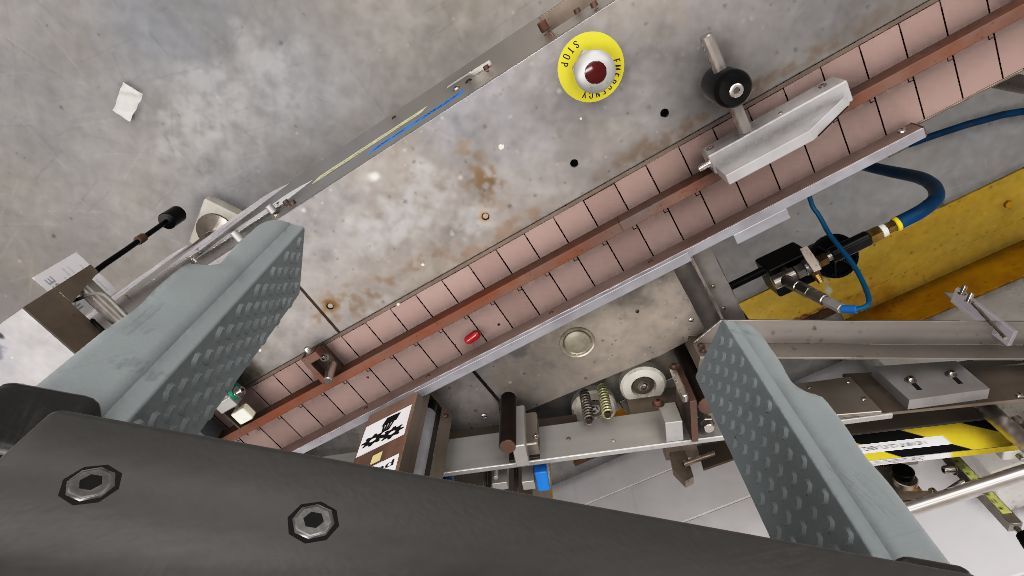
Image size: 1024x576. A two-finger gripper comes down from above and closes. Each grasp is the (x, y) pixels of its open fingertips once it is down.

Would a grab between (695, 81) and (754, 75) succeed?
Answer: Yes

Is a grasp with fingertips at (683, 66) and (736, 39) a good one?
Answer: Yes

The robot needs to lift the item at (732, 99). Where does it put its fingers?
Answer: [[684, 81], [763, 61]]

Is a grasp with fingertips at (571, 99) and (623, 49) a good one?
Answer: Yes

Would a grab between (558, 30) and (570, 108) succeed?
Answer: No

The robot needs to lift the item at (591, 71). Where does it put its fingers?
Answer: [[570, 91], [613, 43]]

